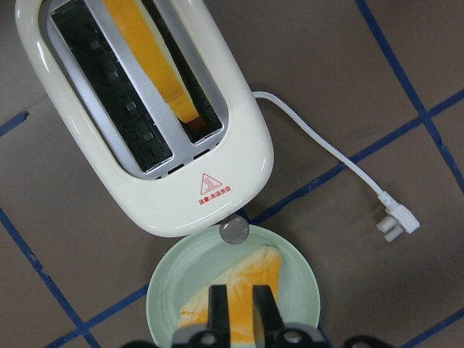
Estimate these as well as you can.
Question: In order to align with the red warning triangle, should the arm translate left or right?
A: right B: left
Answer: B

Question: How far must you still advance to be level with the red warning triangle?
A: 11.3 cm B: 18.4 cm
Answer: A

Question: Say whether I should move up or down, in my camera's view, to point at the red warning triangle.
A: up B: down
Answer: A

